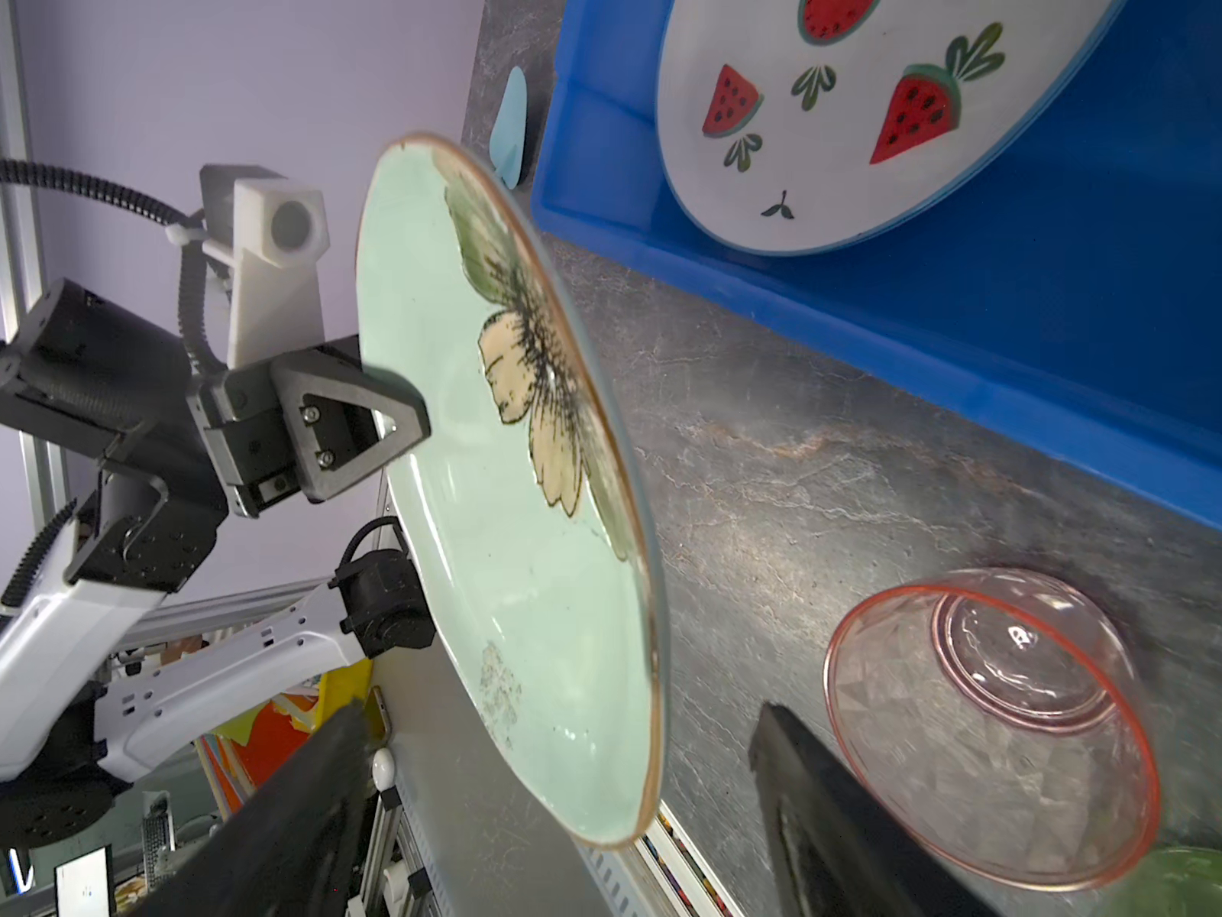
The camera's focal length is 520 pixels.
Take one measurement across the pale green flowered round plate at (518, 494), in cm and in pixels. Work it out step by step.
True size ≈ 17.5 cm
Edges: (398, 142), (636, 837)
Size in pixels = √((636 - 398)² + (837 - 142)²) = 735 px
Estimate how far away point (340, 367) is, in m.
0.232
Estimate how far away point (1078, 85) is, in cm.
19.4
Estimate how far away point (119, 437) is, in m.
0.278
